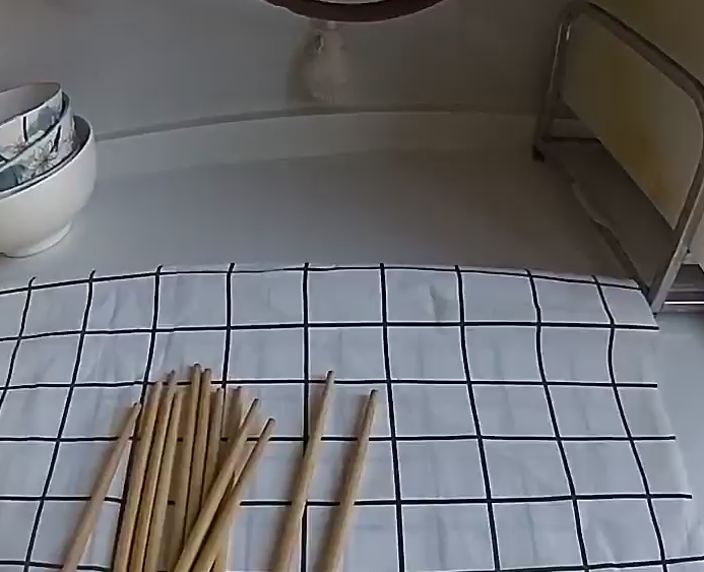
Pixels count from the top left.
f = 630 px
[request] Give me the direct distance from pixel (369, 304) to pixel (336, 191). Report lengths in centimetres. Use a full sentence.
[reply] The Euclidean distance from pixel (369, 304) to pixel (336, 191) measures 15.5 centimetres.
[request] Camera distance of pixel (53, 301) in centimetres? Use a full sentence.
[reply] The picture puts pixel (53, 301) at a depth of 38.6 centimetres.
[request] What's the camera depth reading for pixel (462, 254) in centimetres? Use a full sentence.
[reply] In this image, the depth of pixel (462, 254) is roughly 45.4 centimetres.
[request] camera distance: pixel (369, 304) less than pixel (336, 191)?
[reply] Yes.
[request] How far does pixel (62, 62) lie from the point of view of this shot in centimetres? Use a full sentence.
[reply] The depth at pixel (62, 62) is 45.5 centimetres.
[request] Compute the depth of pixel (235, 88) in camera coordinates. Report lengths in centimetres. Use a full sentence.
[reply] The distance from the camera to pixel (235, 88) is 50.7 centimetres.
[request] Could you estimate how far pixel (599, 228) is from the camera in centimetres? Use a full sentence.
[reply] In camera coordinates, pixel (599, 228) has a depth of 46.1 centimetres.
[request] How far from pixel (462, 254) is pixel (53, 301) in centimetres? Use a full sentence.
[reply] The Euclidean distance from pixel (53, 301) to pixel (462, 254) measures 28.7 centimetres.
